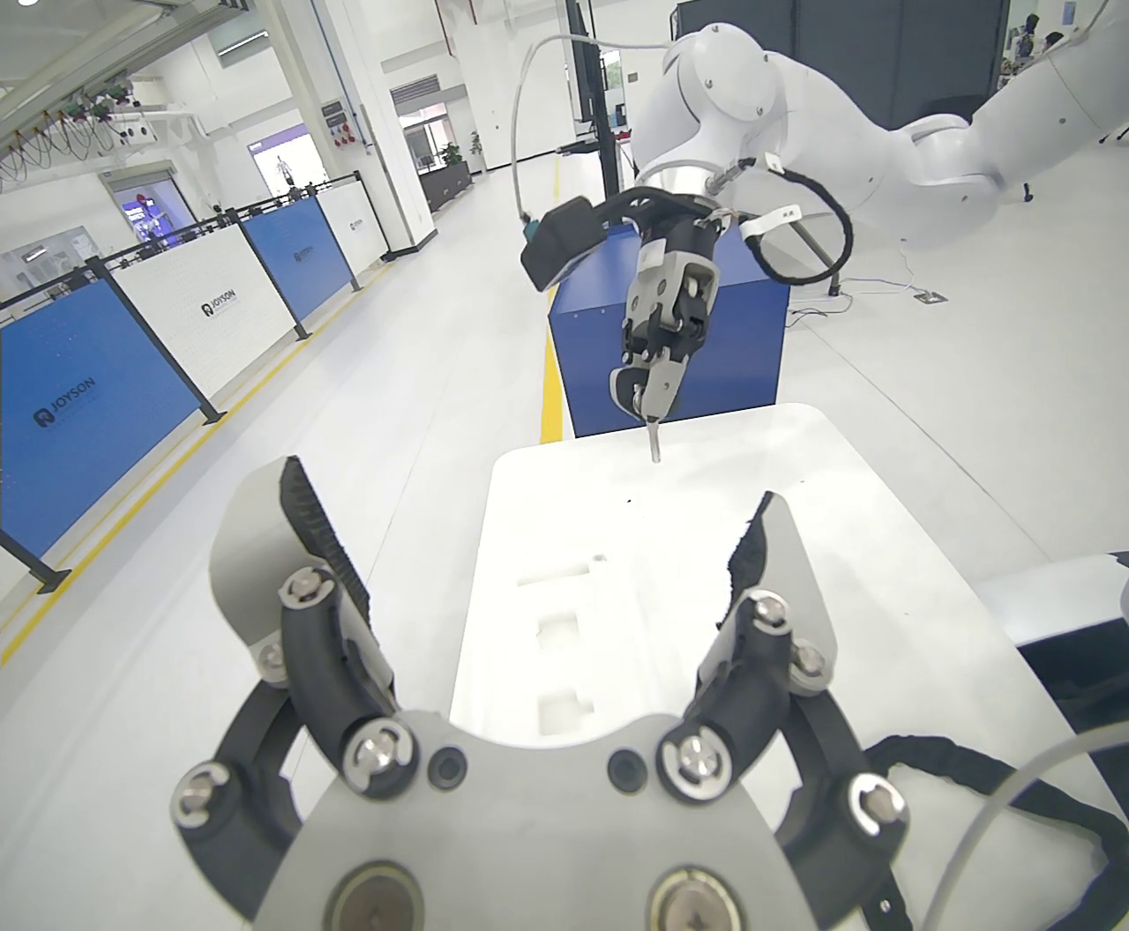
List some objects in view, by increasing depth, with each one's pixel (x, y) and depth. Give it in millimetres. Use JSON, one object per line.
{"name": "blue box", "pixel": [736, 367], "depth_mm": 772}
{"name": "white barrier panel", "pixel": [209, 299], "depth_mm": 3040}
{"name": "blue barrier panel", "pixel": [295, 242], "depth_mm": 4010}
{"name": "white barrier panel", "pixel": [347, 208], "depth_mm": 4938}

